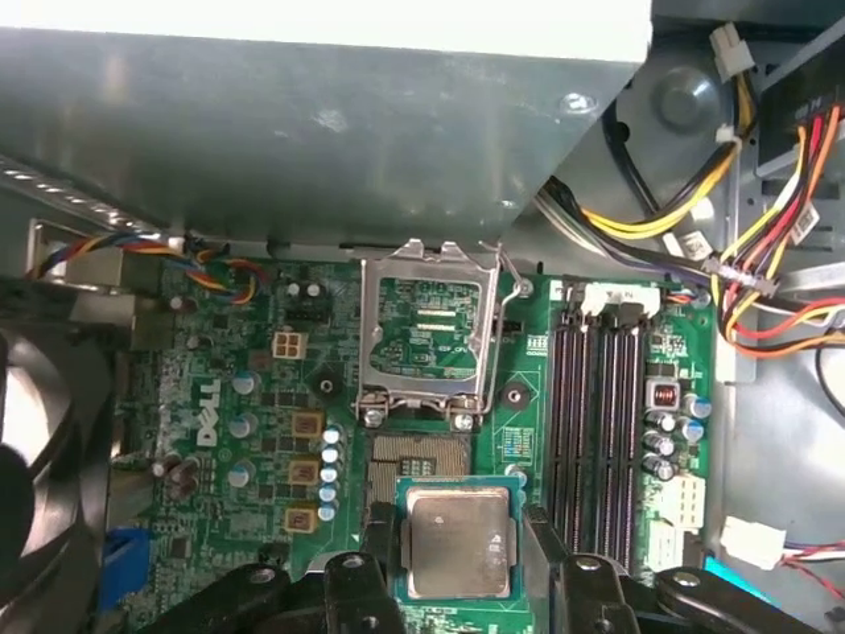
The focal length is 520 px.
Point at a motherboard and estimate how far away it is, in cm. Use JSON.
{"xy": [271, 465], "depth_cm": 20.6}
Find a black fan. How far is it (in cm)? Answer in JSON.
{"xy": [57, 373], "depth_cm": 14.0}
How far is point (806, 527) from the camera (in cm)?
22.6
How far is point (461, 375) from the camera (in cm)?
20.9
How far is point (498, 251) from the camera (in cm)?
17.9
